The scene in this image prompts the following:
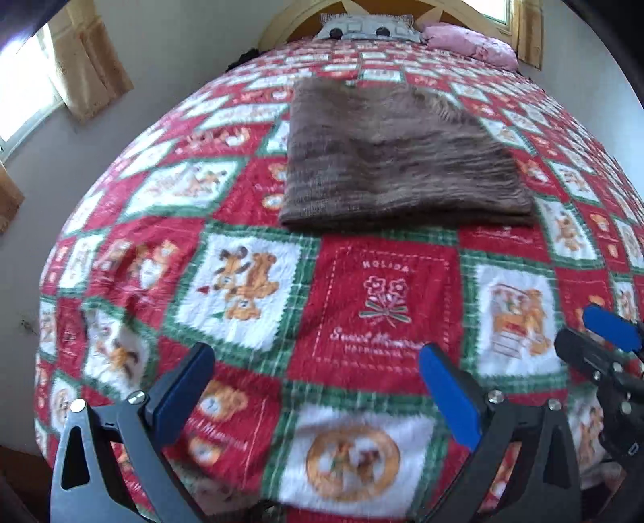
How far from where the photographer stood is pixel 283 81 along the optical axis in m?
0.397

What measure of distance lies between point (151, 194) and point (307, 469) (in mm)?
296

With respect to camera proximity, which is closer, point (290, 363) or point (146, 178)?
point (290, 363)

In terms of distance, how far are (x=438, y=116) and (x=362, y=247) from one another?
7.29 inches

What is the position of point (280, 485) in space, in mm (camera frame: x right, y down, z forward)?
(-18, 117, 98)

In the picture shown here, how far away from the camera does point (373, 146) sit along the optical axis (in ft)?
0.586

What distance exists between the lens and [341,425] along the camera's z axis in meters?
0.110

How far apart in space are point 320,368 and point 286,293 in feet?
0.162

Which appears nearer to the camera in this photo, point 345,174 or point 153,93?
point 345,174

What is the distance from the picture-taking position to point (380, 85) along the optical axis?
33.1 cm

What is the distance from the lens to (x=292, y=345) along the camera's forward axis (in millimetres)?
131

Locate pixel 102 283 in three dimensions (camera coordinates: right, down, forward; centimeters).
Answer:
(-19.6, 0.9, 16.5)

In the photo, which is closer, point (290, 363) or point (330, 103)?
point (290, 363)

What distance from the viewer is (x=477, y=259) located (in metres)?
0.140

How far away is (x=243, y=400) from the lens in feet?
0.405

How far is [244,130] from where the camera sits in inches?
10.76

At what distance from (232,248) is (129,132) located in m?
1.429

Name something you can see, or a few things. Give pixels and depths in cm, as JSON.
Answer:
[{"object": "red-and-green teddy-bear quilt", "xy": [386, 305], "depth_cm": 13.5}, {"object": "brown knitted sweater", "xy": [398, 160], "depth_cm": 17.3}]
